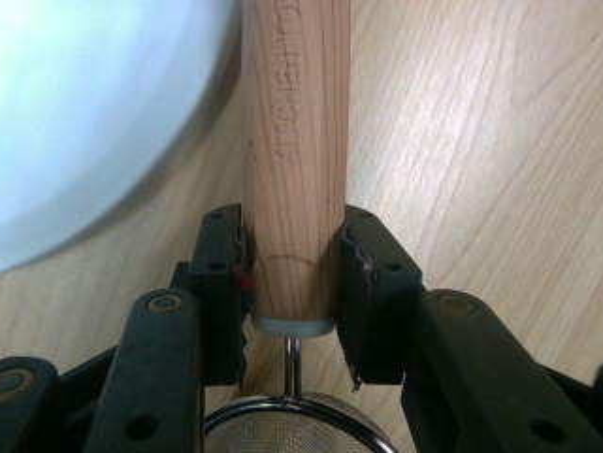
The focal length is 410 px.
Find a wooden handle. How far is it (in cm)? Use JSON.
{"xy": [294, 29], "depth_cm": 8.2}
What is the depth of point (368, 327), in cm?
7.7
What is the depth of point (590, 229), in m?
0.123
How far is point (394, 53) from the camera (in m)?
0.120
